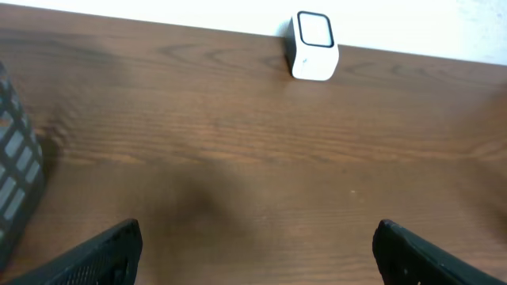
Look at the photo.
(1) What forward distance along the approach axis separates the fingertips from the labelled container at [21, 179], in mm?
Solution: 124 millimetres
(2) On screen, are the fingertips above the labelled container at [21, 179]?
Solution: no
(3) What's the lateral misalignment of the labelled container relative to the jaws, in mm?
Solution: left 214 millimetres
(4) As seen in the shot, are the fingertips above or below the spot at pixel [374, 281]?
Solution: above
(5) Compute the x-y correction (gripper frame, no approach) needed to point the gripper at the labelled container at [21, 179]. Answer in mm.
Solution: left 214 millimetres and down 61 millimetres
